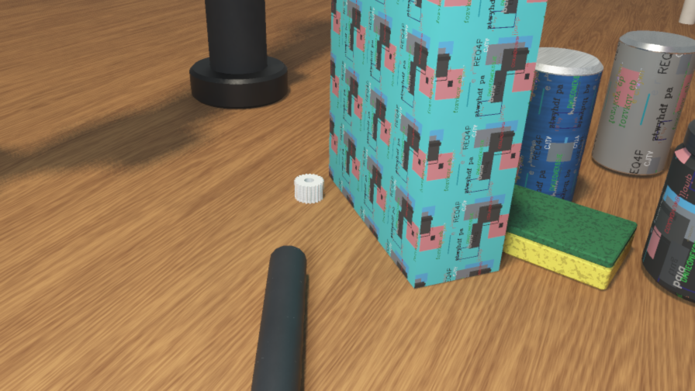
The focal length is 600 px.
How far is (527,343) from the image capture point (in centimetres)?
35.6

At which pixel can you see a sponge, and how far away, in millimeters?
(567, 237), 416 millimeters

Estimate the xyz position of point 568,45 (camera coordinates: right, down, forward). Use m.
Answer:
(0.365, -0.249, 0.992)

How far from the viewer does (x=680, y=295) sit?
0.40 meters

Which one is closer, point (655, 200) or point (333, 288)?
point (333, 288)

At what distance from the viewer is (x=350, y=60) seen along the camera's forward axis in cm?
45.0

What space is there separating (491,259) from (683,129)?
1.306 ft

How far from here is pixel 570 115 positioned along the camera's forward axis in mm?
452

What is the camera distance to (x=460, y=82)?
0.34m

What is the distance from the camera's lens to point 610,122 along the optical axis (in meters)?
0.55

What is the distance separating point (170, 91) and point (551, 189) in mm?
473

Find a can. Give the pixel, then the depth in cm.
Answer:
(558,121), 45.4 cm

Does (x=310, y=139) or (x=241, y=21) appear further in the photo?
(x=241, y=21)

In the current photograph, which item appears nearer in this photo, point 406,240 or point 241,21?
point 406,240

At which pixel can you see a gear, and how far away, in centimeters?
(309, 188), 49.2 centimeters

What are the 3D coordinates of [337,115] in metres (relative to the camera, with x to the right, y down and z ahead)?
(-0.008, -0.066, 0.496)

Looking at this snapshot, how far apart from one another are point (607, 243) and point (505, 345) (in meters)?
0.12

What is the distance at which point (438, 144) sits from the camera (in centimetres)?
35.2

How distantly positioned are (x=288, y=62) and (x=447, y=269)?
0.54 metres

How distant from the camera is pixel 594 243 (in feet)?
1.34
